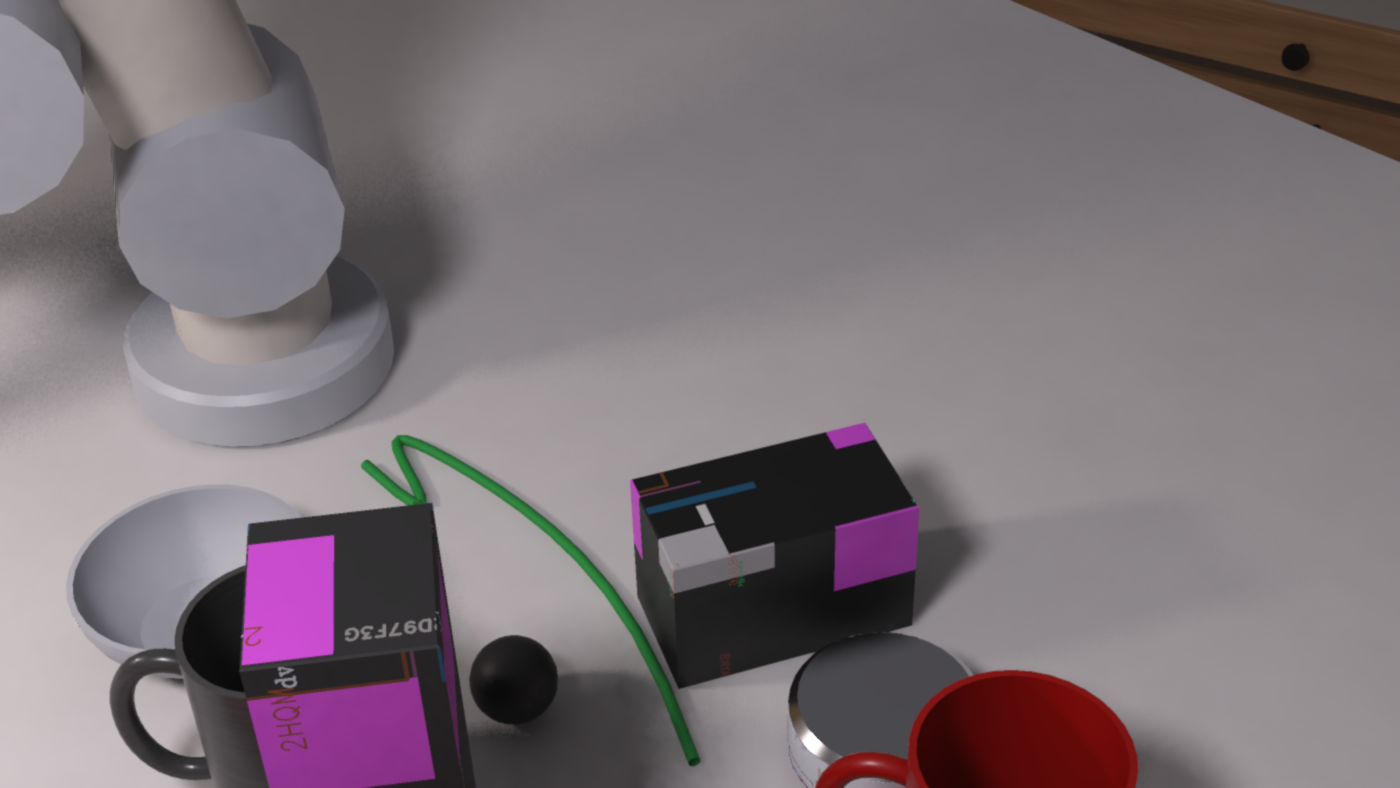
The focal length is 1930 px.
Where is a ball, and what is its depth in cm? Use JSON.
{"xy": [513, 679], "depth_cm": 84.8}
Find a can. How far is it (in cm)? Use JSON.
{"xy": [863, 700], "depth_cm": 83.3}
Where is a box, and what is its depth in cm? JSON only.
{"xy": [773, 552], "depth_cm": 85.2}
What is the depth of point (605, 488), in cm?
99.5
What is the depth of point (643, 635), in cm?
90.7
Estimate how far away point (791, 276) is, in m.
1.14
